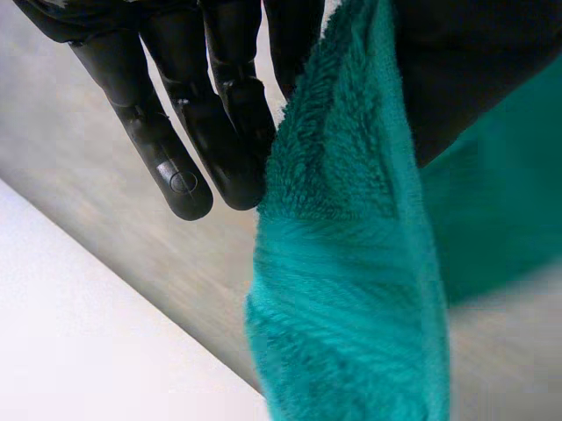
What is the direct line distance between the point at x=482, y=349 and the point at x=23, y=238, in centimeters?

around 84.7 cm

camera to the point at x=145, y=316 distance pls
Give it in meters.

around 0.634 m

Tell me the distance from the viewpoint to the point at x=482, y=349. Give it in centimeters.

around 47.6 cm

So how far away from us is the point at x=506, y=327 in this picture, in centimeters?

around 47.0 cm

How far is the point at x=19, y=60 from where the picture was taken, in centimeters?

around 77.3 cm

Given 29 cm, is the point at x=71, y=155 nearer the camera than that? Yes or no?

no

